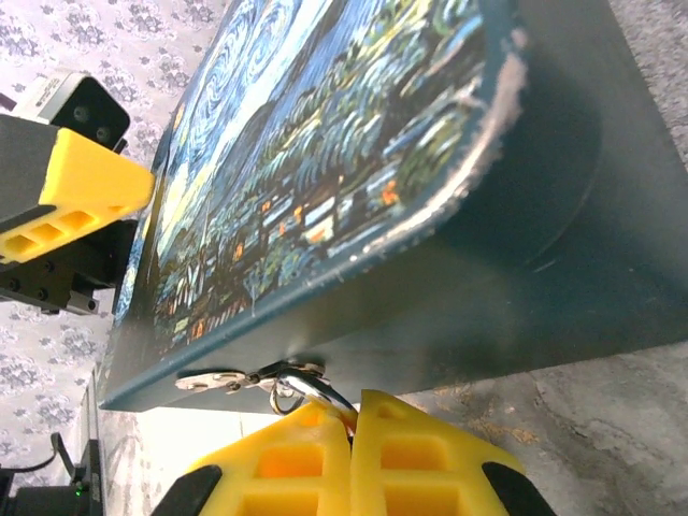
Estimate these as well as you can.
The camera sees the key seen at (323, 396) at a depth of 8.4 centimetres.
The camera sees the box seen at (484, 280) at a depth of 5.4 centimetres.
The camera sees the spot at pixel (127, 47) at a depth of 61.7 centimetres.
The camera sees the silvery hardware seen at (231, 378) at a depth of 8.7 centimetres.
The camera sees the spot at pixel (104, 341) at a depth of 66.1 centimetres.
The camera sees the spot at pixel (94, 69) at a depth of 60.0 centimetres.
